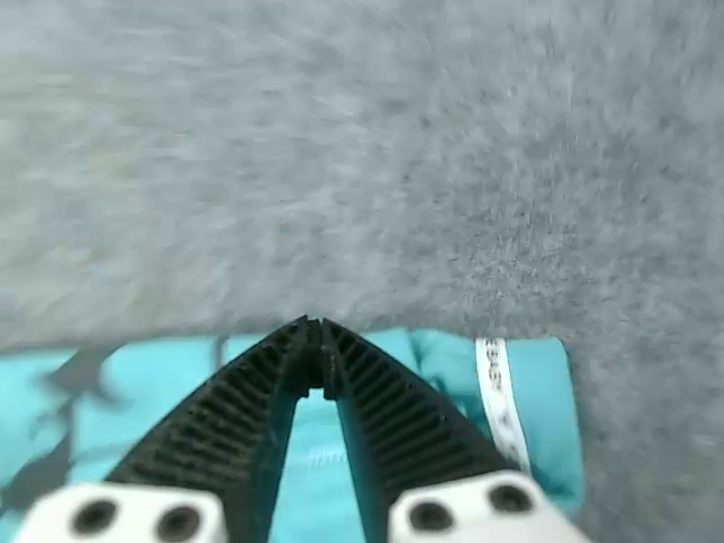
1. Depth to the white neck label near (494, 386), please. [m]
about 0.164 m
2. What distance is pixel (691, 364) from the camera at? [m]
about 0.189 m
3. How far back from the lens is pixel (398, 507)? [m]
about 0.075 m
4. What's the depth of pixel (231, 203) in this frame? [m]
about 0.186 m
